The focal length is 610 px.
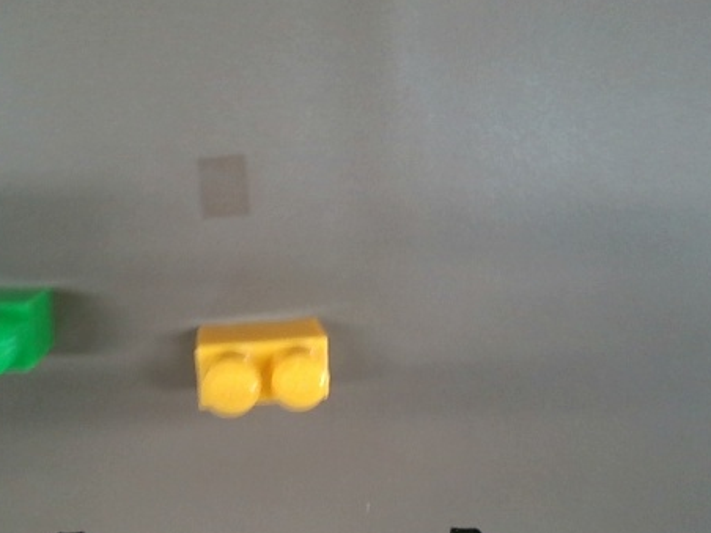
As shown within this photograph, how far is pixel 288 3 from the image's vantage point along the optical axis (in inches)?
11.84

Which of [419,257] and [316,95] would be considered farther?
[419,257]

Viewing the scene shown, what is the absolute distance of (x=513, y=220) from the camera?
0.347 meters

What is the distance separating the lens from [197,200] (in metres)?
0.306

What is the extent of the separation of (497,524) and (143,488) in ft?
0.713

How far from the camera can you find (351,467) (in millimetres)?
349

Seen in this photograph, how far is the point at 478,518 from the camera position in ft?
1.226

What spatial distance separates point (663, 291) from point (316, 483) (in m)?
0.235

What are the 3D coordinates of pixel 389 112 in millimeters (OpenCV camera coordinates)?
(17, -78, 321)

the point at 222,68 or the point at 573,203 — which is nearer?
the point at 222,68

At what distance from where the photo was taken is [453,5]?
32.0cm

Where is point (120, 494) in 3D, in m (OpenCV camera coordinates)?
(-0.130, 0.126, 0.320)

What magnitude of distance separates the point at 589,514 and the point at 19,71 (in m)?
0.412

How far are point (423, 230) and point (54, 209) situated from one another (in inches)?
7.48

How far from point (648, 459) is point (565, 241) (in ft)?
0.522

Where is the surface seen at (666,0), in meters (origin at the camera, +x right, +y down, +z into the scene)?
(0.164, -0.140, 0.345)

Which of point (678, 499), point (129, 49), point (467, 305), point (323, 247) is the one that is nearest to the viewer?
point (129, 49)

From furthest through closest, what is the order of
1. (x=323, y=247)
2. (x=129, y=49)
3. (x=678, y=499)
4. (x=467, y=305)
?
(x=678, y=499) > (x=467, y=305) > (x=323, y=247) > (x=129, y=49)

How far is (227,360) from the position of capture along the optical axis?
279mm

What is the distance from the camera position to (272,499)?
1.119ft

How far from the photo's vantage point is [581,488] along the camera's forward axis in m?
0.387

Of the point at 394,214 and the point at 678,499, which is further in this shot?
the point at 678,499

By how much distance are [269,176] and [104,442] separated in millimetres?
168
